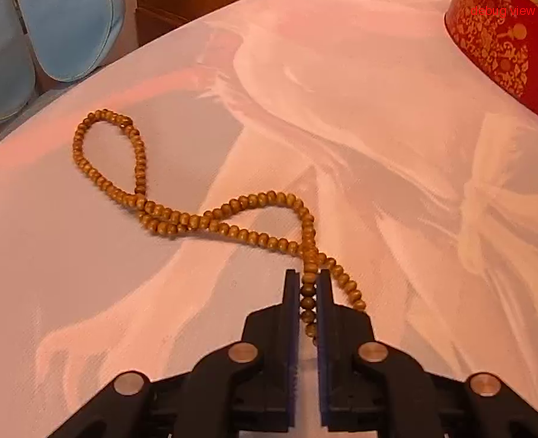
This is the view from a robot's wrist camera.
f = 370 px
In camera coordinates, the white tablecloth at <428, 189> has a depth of 18.6 cm.
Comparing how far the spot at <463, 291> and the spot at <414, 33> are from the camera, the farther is the spot at <414, 33>.
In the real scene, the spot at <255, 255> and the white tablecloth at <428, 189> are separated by 10.3 cm, point to point.
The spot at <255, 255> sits 15.9 cm from the camera.
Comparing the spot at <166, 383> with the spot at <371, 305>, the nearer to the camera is the spot at <166, 383>.
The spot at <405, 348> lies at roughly 13.9 cm from the camera.
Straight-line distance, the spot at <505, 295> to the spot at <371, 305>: 7.5 cm.
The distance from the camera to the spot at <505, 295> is 15.3 cm.
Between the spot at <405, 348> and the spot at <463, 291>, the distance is 4.3 cm.
